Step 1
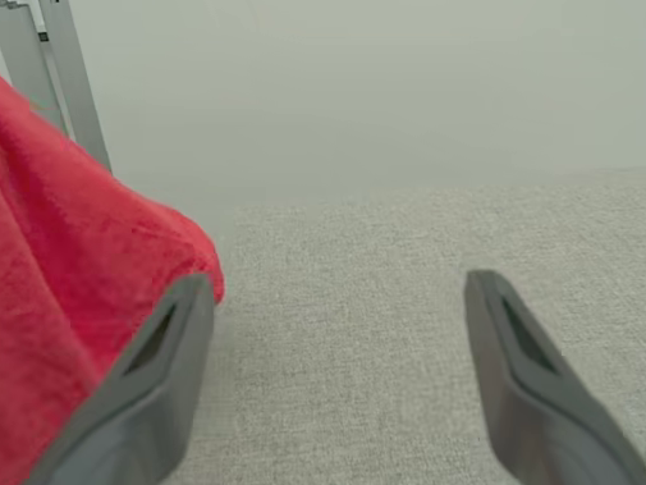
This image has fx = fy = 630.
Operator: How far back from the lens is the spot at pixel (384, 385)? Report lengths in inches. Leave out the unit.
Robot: 10.6
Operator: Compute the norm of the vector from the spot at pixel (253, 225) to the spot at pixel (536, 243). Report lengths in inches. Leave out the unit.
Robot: 6.7
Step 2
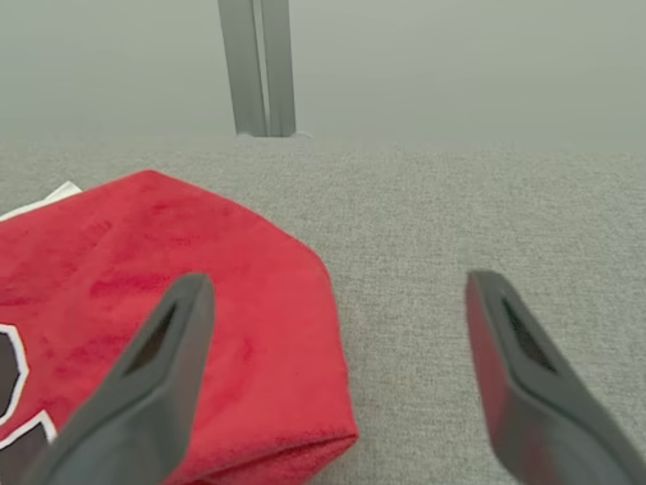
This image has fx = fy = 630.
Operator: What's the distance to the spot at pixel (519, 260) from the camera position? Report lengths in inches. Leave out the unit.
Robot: 12.0
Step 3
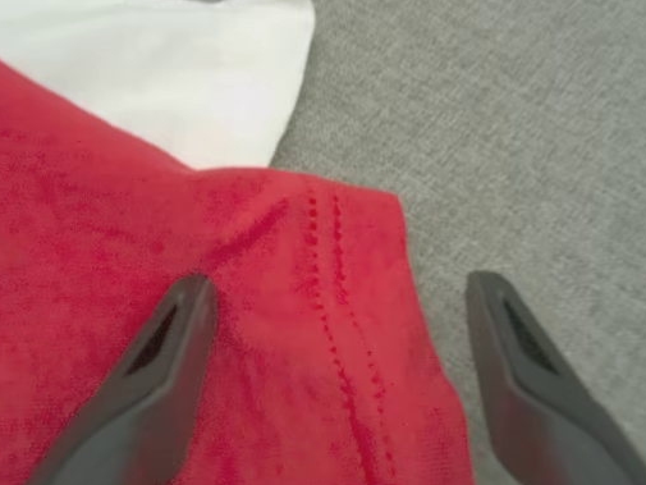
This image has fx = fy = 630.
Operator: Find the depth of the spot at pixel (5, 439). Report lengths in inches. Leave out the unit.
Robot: 3.8
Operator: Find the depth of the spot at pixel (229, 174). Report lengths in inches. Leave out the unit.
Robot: 4.8
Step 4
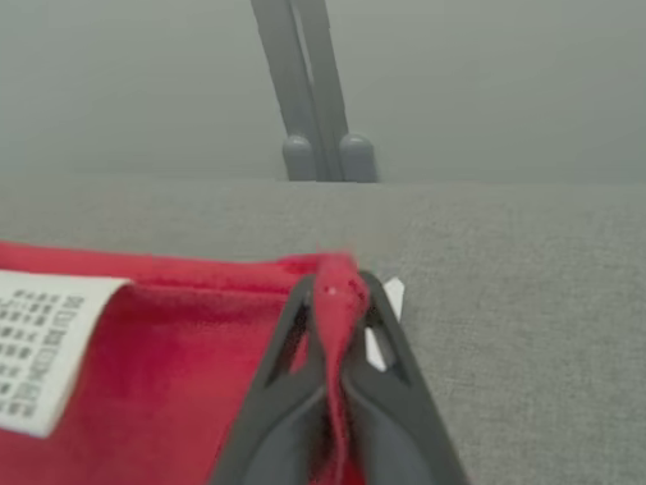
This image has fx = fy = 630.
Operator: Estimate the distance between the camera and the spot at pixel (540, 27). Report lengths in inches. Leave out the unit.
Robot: 22.9
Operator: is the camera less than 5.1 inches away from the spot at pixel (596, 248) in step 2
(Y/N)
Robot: N
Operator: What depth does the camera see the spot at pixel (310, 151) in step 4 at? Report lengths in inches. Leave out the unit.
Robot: 29.3
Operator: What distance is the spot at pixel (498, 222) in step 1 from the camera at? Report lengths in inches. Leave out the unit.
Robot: 15.5
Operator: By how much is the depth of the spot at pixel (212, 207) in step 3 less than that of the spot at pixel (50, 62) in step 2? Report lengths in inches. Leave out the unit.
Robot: 25.6
